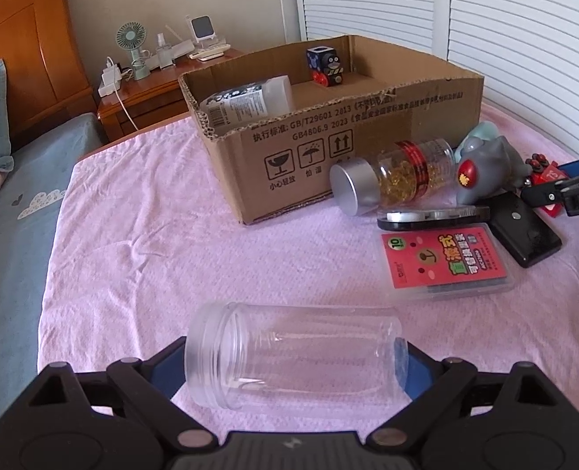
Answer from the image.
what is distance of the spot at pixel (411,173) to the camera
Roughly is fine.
From where the picture was taken, the spot at pixel (411,173) is about 21 cm away.
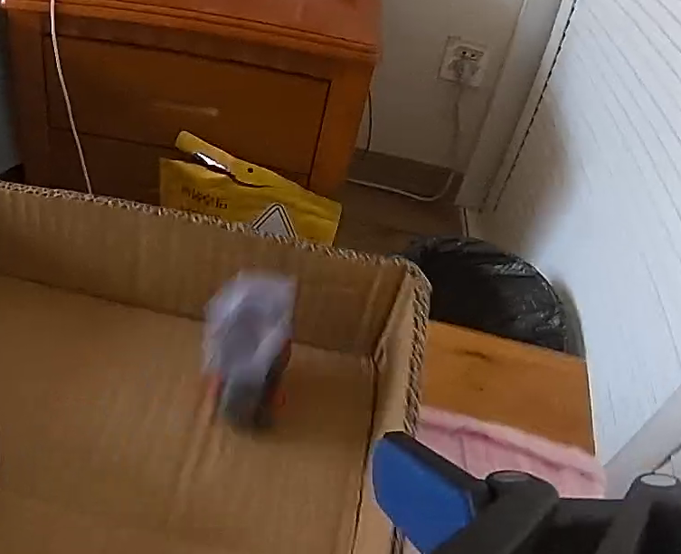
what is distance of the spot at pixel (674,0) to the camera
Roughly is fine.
From where the picture was taken, the spot at pixel (674,0) is about 68 cm away.
